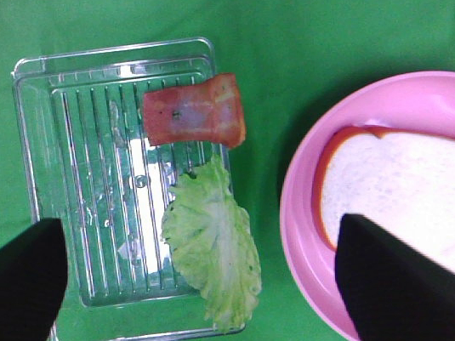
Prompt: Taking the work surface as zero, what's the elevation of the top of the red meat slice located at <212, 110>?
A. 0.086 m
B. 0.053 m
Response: A. 0.086 m

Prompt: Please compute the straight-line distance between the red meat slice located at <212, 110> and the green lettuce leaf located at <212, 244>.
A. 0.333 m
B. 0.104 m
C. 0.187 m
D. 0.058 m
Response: B. 0.104 m

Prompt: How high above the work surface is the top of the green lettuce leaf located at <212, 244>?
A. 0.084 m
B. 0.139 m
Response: A. 0.084 m

